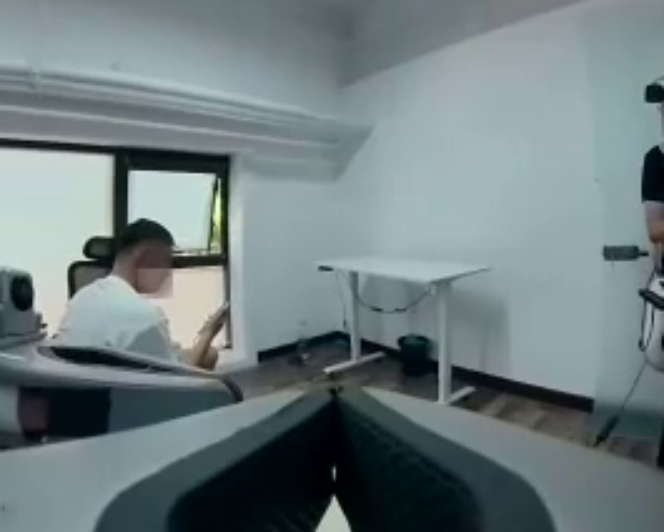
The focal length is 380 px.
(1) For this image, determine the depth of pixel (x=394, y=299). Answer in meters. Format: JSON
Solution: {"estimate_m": 3.130}
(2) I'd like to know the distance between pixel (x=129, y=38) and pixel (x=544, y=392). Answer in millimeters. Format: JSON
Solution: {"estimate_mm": 3615}
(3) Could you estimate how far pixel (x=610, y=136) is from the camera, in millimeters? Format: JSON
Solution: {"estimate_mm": 1648}
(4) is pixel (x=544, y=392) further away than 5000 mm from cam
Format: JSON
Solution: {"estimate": false}
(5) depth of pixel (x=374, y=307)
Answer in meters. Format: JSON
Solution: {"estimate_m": 3.208}
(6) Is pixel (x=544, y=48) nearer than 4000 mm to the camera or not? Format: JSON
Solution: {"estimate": true}
